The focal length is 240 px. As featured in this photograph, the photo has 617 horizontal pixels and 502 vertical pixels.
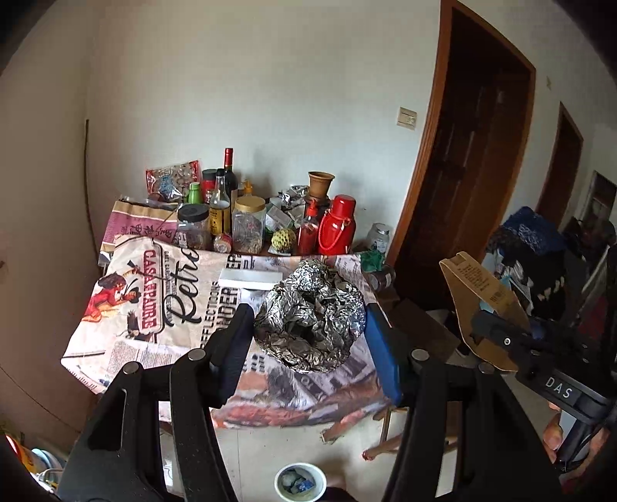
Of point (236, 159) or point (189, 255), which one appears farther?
point (236, 159)

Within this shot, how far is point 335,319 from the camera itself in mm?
107

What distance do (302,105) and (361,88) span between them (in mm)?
245

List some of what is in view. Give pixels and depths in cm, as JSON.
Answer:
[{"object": "counter", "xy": [127, 301], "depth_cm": 44.5}]

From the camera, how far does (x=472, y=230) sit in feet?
4.683

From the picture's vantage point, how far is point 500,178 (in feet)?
3.750

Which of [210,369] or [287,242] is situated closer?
[210,369]

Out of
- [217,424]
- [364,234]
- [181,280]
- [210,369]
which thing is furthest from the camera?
[364,234]

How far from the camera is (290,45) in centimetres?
62.4

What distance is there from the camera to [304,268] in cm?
11.9

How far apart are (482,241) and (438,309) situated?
25.45 inches

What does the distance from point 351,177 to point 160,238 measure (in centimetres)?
76.5

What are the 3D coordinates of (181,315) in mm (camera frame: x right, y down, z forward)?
(-285, 149, 462)

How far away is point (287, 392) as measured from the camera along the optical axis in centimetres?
36.1

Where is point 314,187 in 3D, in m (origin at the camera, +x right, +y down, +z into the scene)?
(0.017, -0.190, 0.718)

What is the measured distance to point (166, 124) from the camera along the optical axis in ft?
2.304

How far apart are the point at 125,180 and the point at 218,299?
2.457ft

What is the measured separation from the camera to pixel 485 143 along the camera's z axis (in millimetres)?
1196
